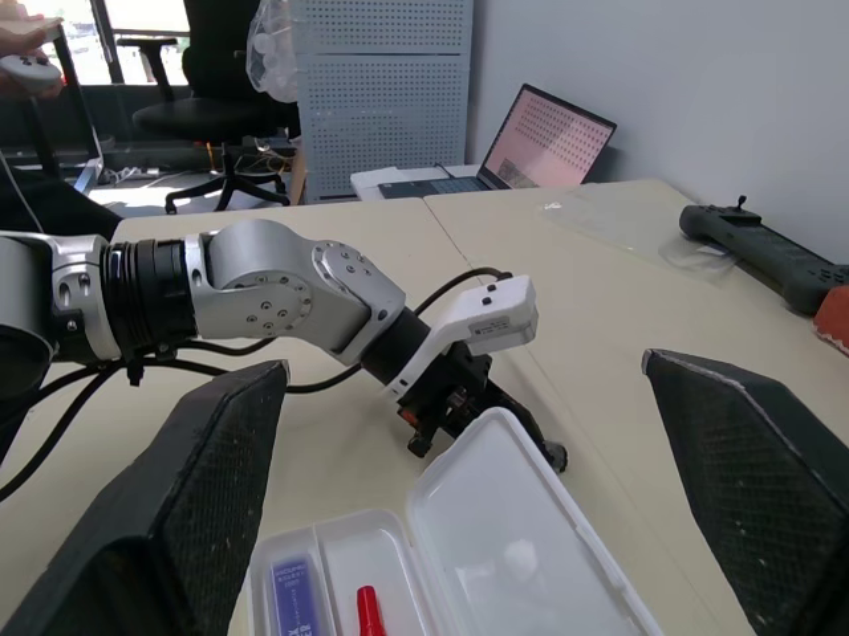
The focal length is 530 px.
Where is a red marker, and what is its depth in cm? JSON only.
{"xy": [366, 596], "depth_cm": 27.1}
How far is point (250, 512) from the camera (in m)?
0.08
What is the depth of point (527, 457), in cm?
25.9
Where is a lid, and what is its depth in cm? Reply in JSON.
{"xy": [494, 489], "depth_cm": 27.0}
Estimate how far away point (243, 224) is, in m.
0.27
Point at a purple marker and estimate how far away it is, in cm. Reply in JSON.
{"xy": [289, 577], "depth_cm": 27.4}
